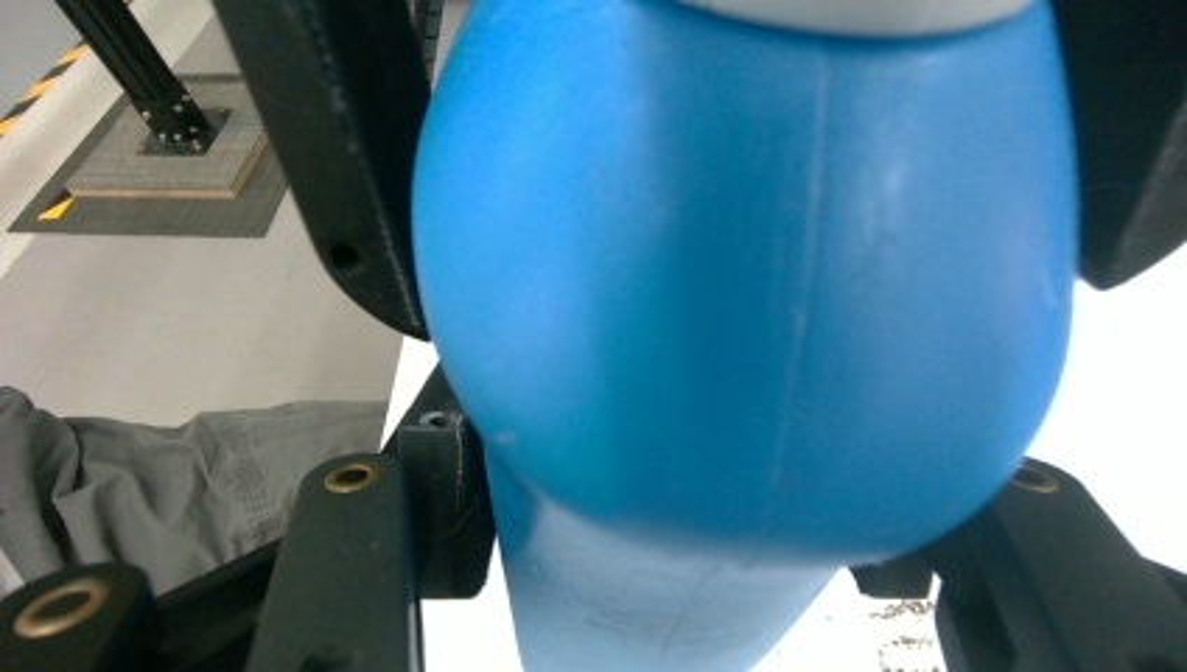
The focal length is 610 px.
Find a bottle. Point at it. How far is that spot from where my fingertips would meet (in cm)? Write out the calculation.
Where the fingertips would meet: at (640, 371), depth: about 11.2 cm
Bottle: at (743, 203), depth: about 4.6 cm
Forward = object depth - fingertip depth = 4.6 - 11.2 = -6.6 cm
Right of the fingertips: about 0.3 cm
Down from the fingertips: about -1.7 cm
Straight-line distance = sqrt(forward^2 + right^2 + down^2) = sqrt((-6.6)^2 + 0.3^2 + (-1.7)^2) = 6.8 cm
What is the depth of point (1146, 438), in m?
0.288
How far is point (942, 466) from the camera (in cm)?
5.5
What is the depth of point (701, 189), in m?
0.046
